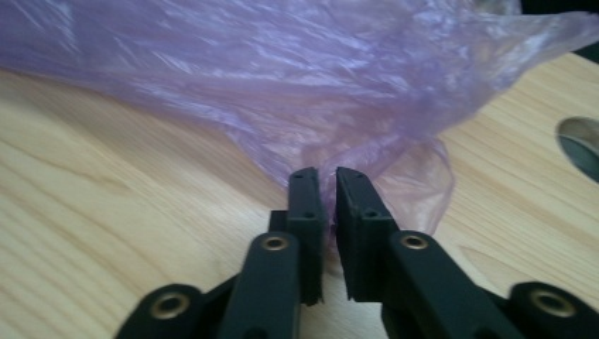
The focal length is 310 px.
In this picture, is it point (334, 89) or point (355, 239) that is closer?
point (355, 239)

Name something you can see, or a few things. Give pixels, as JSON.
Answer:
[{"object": "bag", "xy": [327, 184]}]

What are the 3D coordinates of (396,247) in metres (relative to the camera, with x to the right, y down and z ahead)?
(0.021, 0.017, 0.066)

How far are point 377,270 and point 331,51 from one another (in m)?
0.125

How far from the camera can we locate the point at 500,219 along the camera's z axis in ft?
0.423

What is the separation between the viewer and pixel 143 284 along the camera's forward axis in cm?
9.8

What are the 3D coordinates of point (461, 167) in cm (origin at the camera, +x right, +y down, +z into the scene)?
(7.5, -0.1, 14.1)

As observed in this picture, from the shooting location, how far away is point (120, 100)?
12.2cm

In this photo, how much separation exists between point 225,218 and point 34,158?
76mm

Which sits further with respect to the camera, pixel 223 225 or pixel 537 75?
pixel 537 75

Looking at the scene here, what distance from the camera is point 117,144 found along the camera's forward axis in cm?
12.4

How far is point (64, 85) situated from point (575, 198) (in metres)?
0.230

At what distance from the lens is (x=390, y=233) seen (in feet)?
0.237

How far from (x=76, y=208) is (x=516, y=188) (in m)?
0.180

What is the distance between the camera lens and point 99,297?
9.5 cm

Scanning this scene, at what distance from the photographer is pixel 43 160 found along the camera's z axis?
116 mm

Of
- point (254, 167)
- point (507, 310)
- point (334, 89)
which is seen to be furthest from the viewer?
point (334, 89)

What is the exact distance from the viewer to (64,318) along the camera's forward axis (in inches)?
3.57
